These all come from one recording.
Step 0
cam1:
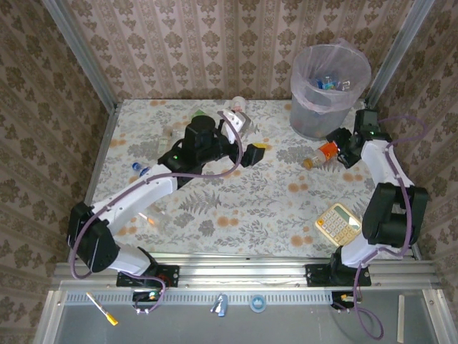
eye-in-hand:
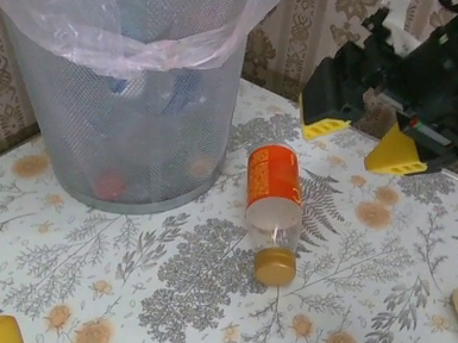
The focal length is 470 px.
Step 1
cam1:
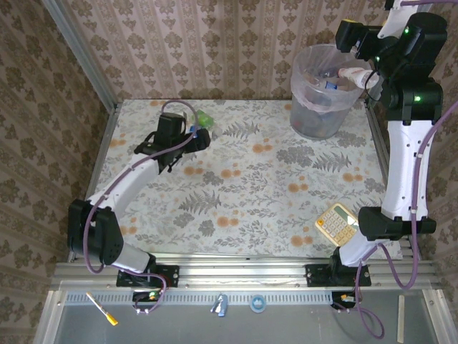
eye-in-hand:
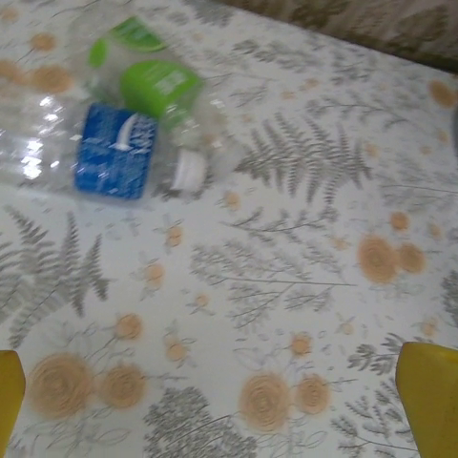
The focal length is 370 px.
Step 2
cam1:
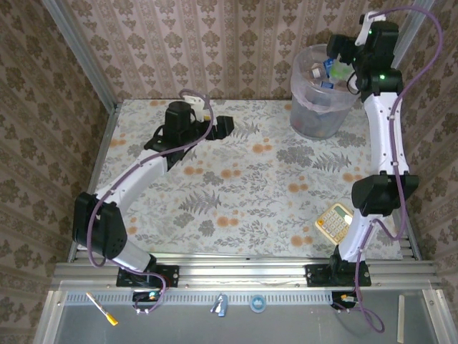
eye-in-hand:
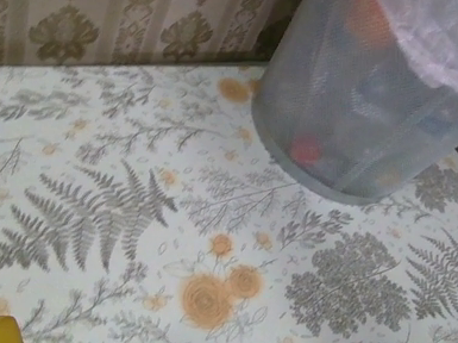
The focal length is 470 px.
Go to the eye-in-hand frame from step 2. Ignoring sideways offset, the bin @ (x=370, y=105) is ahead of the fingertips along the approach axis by 324 mm.
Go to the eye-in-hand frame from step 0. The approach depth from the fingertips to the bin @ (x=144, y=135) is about 334 mm.
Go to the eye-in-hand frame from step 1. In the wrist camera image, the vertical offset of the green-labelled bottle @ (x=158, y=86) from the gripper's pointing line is 48 mm up.
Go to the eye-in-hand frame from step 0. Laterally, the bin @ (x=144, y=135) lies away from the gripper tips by 96 mm left.
